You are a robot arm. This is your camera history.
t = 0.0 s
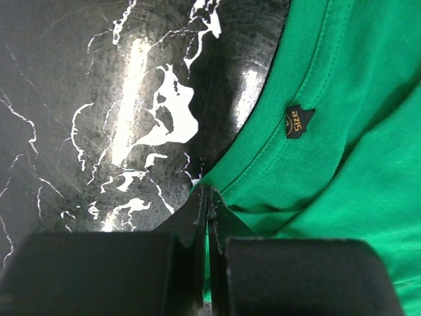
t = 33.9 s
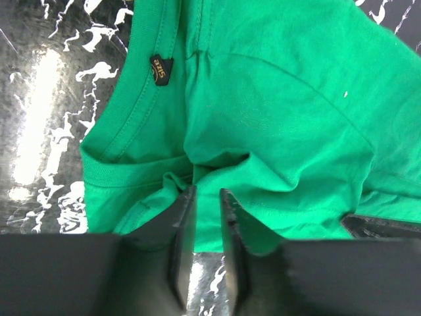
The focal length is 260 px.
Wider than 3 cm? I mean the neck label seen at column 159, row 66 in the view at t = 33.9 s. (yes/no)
No
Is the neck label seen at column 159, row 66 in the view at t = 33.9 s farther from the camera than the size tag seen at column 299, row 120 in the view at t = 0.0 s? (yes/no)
Yes
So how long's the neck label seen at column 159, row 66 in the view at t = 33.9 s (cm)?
1.6 cm
